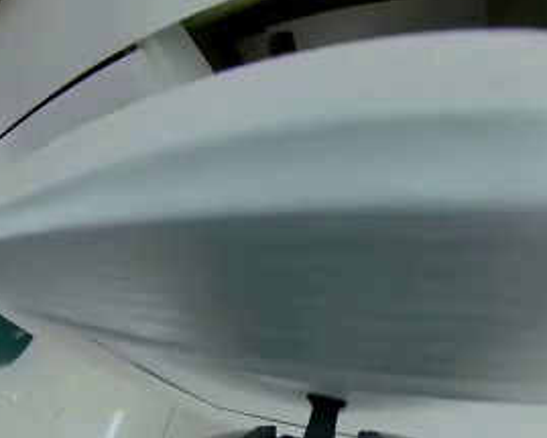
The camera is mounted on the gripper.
### For this image, determine the depth of the small black handle at (x=322, y=430). Roughly is fine.
Along the camera's viewing axis, the small black handle at (x=322, y=430) is 92 millimetres out.

### For this image, determine the depth of pixel (x=202, y=3). Roughly is fine.
Along the camera's viewing axis, pixel (x=202, y=3) is 167 millimetres out.

### For this image, determine the depth of pixel (x=153, y=74). Roughly is fine.
Along the camera's viewing axis, pixel (x=153, y=74) is 211 millimetres out.

### For this image, determine the depth of pixel (x=153, y=82). Roughly is fine.
Along the camera's viewing axis, pixel (x=153, y=82) is 215 millimetres out.

### For this image, determine the depth of pixel (x=135, y=62). Roughly is fine.
Along the camera's viewing axis, pixel (x=135, y=62) is 209 millimetres out.

### For this image, determine the depth of pixel (x=84, y=422). Roughly is fine.
Along the camera's viewing axis, pixel (x=84, y=422) is 696 millimetres out.

